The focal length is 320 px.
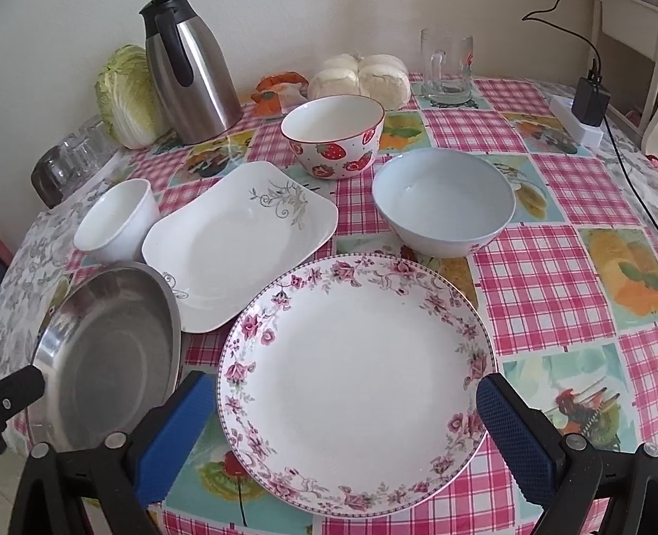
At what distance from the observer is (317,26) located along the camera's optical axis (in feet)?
1.588

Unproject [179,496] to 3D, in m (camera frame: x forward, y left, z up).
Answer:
(0.167, 0.113, -0.165)

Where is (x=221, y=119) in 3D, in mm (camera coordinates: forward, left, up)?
(468, 182, 249)

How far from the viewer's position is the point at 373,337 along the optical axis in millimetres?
219

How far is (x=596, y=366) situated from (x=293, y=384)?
0.771ft

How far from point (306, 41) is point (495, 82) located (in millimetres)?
372

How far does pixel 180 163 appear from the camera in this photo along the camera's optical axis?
0.437m

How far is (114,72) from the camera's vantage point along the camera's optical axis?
14.58 inches

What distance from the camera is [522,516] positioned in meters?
0.123

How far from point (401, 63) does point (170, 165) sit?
0.397 metres

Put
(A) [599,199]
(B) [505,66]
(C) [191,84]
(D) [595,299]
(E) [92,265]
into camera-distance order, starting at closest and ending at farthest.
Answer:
(D) [595,299]
(A) [599,199]
(E) [92,265]
(C) [191,84]
(B) [505,66]

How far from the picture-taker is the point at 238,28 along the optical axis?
0.476 meters

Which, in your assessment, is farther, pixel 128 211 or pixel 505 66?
pixel 505 66

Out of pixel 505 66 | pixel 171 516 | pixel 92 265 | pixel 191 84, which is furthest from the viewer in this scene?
pixel 505 66

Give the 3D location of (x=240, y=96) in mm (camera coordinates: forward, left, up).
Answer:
(598, 197, 375)

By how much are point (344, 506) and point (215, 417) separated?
0.116 meters

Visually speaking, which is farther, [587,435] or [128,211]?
[128,211]

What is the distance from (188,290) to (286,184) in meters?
0.142

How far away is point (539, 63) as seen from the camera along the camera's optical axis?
0.467 m

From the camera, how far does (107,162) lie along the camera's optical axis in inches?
20.48

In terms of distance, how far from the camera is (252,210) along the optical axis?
0.324 m

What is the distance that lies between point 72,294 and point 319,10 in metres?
0.614

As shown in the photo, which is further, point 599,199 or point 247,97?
point 247,97
